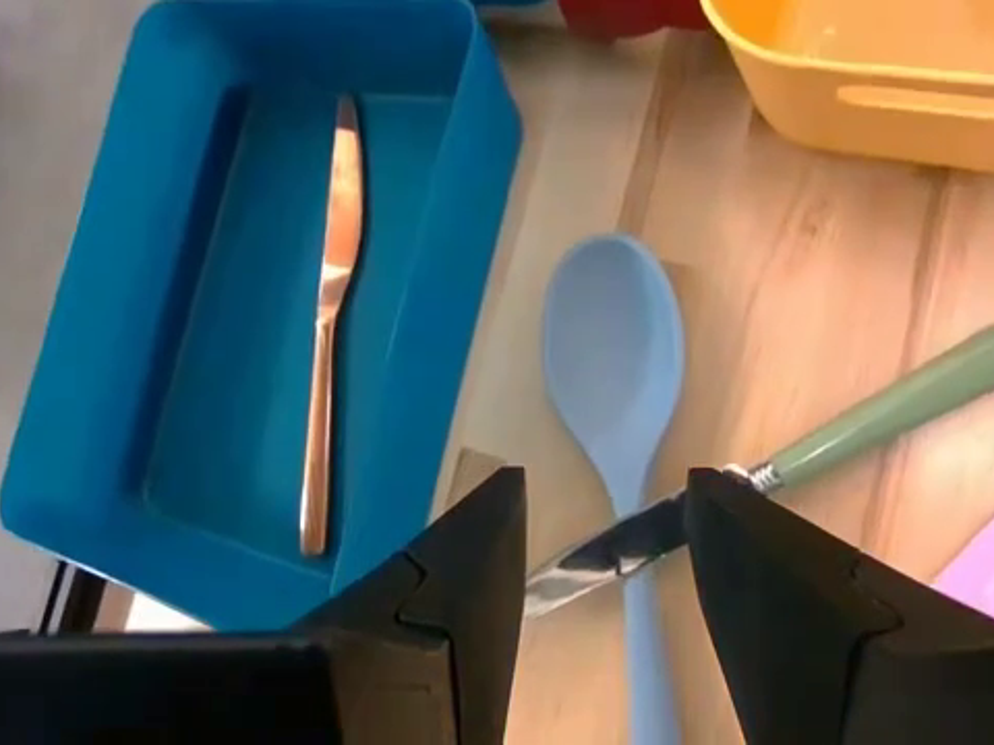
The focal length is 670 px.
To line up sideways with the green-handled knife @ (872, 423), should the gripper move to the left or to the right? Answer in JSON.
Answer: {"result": "right"}
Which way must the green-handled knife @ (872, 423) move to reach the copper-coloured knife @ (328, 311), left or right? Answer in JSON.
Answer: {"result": "left"}
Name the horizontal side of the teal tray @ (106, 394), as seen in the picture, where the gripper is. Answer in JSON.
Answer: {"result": "right"}
